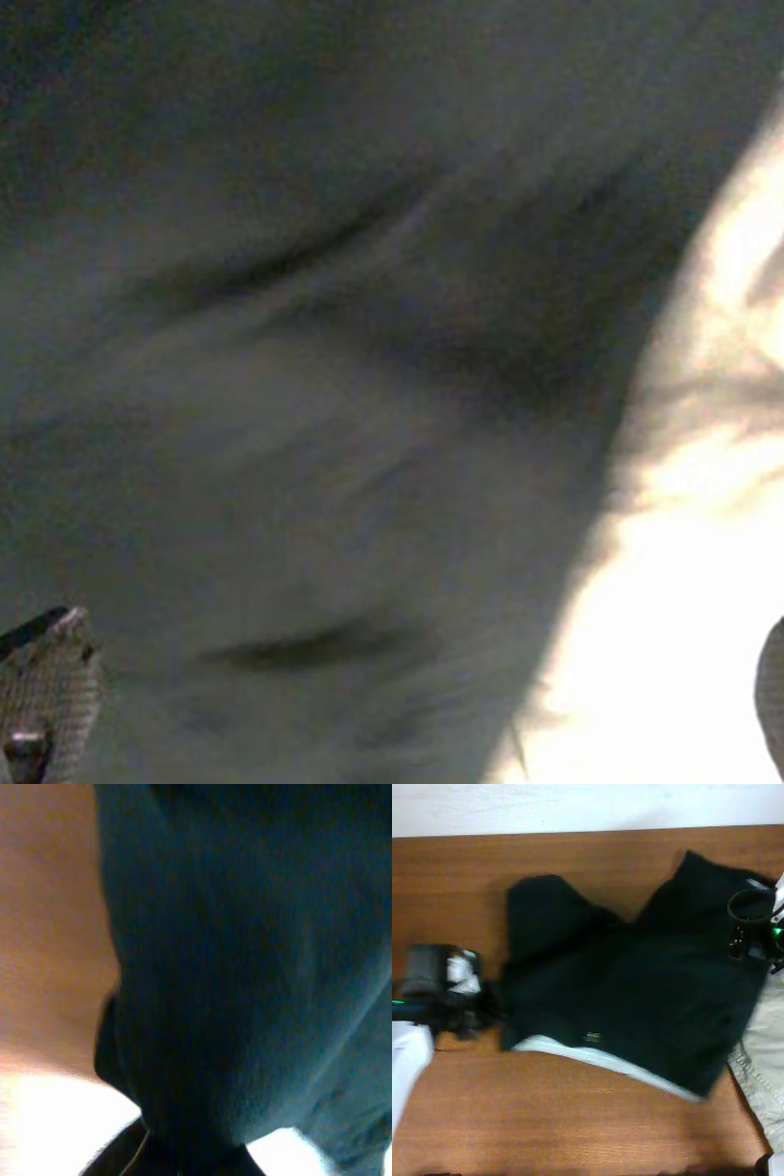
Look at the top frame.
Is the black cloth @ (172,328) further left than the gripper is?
Yep

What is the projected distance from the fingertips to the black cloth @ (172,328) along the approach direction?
15.8 cm

